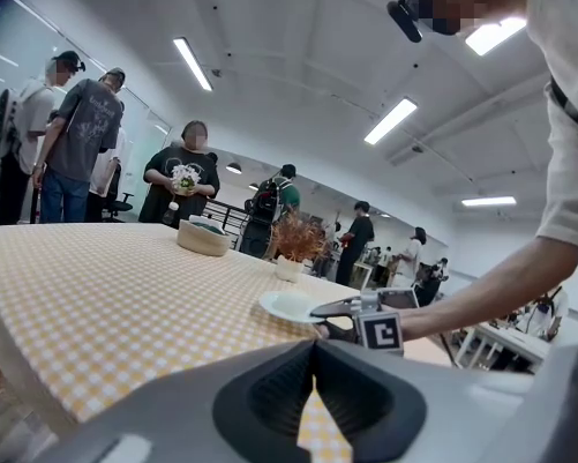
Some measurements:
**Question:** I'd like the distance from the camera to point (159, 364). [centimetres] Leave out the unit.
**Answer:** 13

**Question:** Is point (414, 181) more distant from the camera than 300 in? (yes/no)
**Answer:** no

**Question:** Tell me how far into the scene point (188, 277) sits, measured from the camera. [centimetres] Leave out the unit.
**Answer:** 38

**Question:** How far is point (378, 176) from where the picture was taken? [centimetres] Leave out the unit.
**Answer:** 370

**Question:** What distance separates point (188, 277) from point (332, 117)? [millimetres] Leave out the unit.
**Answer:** 4136

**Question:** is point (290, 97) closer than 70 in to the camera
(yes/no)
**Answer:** no

